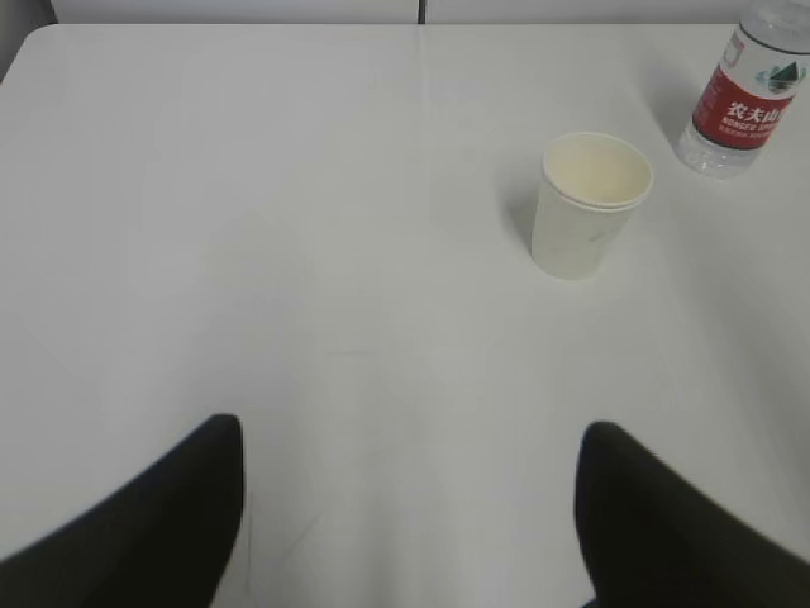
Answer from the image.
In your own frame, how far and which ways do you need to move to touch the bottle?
242 millimetres right, 58 millimetres up and 358 millimetres forward
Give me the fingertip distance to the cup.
355 millimetres
